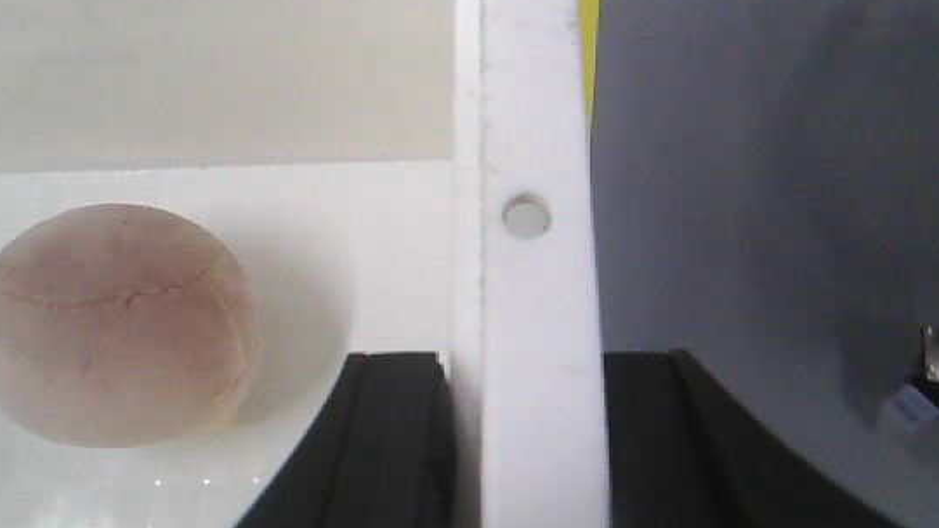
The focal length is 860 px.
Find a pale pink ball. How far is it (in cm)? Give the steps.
Location: (117, 332)
Opposite edges: (89, 206), (137, 443)
Apparent size = sqrt((137 - 89)^2 + (443 - 206)^2) = 242 px
Real size: about 7.3 cm
Depth = focal length * real size / apparent size = 860 * 7.3 / 242 = 25.9 cm
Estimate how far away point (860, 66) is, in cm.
132.8
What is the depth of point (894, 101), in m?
1.300
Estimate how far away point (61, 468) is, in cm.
31.3
